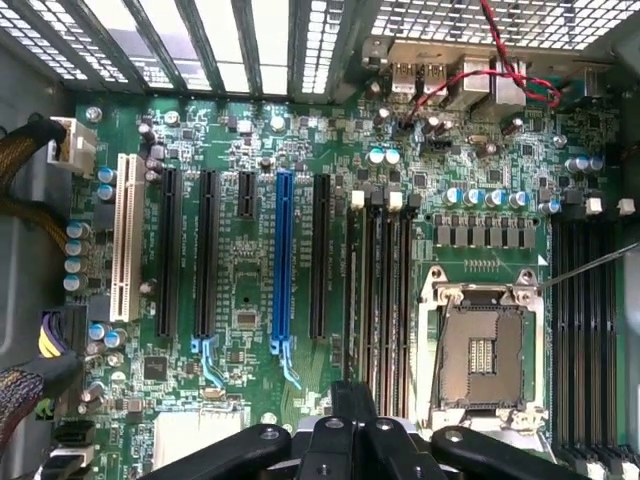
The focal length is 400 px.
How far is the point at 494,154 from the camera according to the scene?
0.234 m

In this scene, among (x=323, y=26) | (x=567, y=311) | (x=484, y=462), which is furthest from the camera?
(x=567, y=311)

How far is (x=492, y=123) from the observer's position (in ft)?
0.771

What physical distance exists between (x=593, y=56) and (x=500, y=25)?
6.5 centimetres

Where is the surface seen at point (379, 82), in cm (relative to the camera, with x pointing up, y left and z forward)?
(9.4, -3.5, 22.8)

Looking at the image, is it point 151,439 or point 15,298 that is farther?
point 151,439

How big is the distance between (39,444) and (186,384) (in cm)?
7.9

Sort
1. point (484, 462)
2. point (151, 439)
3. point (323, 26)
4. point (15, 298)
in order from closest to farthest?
point (484, 462) → point (323, 26) → point (15, 298) → point (151, 439)

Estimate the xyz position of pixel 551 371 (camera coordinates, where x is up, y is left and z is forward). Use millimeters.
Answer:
(-75, -138, 232)

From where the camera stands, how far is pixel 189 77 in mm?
201

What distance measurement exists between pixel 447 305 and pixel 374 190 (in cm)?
7.8

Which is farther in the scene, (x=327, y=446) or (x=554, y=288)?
(x=554, y=288)

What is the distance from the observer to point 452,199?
0.727 feet

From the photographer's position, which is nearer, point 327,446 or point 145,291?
point 327,446

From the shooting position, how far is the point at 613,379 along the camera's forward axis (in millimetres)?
231

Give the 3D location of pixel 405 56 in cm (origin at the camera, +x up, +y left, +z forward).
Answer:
(10.0, -4.6, 20.8)

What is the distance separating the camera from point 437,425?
0.219 m

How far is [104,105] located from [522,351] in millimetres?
276

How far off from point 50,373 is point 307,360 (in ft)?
0.395

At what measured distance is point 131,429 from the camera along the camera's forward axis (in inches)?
8.23

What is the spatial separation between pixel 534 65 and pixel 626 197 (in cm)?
10.2

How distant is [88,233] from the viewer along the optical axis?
210mm

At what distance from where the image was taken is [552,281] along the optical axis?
0.703ft
